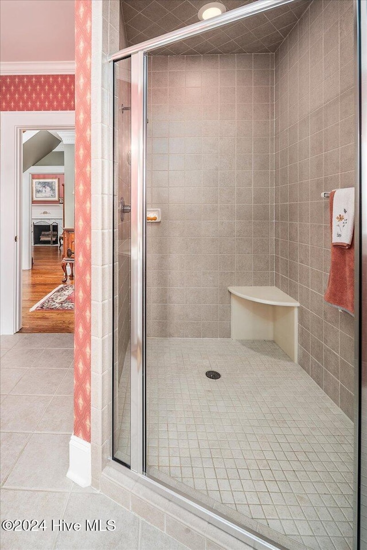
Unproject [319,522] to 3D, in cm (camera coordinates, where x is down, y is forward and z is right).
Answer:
(83, 108, 45)

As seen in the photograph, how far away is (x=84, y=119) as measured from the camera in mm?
1262

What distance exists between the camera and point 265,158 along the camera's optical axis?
212 centimetres

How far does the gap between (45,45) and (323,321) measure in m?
3.10

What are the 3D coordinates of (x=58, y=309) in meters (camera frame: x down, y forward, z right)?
(0.42, 4.02, -1.56)

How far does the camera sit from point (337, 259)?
1.33 metres

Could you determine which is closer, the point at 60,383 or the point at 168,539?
the point at 168,539

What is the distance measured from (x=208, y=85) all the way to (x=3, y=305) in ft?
8.98

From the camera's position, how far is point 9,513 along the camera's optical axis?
1.18m

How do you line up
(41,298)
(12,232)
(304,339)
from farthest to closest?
(41,298) > (12,232) > (304,339)

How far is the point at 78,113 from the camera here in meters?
1.28

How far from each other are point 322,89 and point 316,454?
5.28 feet

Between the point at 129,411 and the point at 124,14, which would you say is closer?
the point at 129,411

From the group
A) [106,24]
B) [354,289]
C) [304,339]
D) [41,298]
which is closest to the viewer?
[354,289]

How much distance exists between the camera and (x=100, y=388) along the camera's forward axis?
1.25 metres

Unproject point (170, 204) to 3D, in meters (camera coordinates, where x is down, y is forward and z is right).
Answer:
(-0.53, 2.43, -0.10)

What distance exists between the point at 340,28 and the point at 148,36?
1508mm

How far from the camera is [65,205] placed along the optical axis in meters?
6.57

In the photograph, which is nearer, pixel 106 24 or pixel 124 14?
pixel 106 24

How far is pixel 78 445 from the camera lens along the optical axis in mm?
1349

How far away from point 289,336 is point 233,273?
0.59 meters

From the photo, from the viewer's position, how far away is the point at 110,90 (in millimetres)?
1245

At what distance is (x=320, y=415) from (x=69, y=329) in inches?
101
